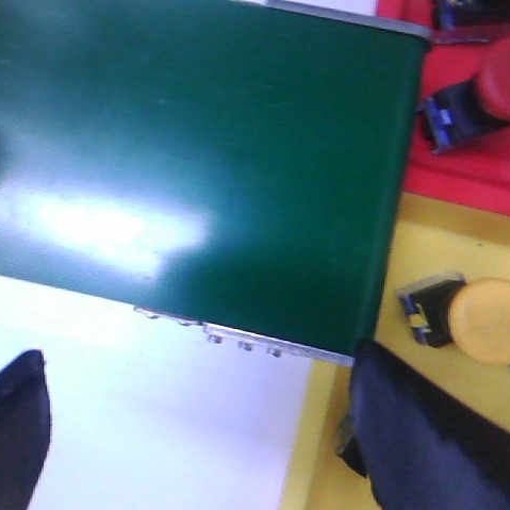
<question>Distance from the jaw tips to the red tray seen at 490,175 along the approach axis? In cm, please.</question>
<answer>approximately 19.9 centimetres</answer>
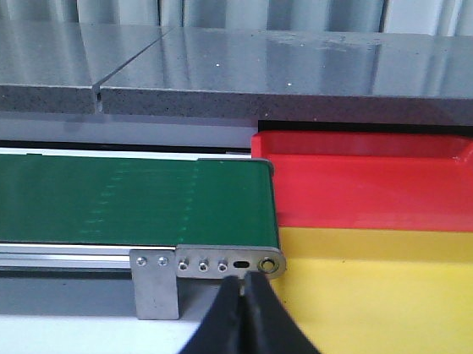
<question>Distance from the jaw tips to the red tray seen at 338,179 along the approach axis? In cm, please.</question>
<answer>approximately 42.1 centimetres</answer>
